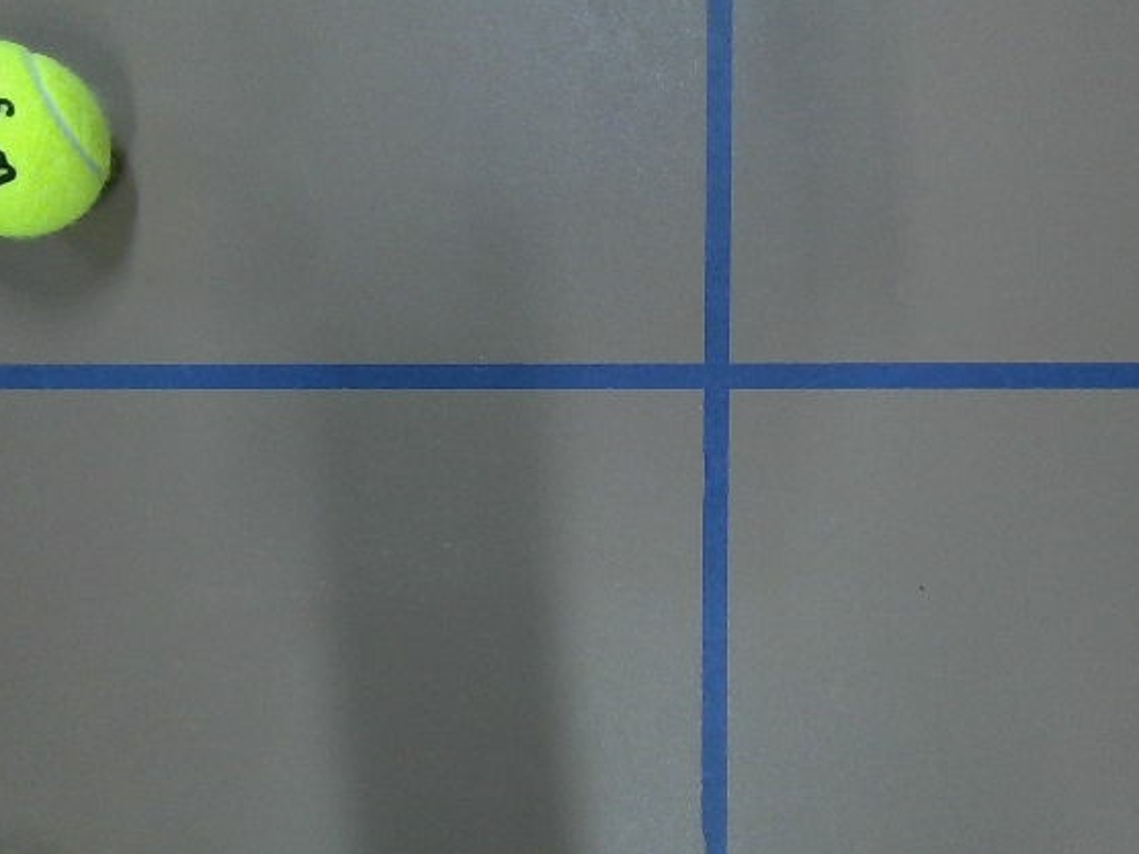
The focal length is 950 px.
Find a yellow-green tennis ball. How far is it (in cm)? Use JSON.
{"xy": [48, 154], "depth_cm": 32.7}
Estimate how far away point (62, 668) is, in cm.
38.2
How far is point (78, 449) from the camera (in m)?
0.38
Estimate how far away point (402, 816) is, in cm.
38.0
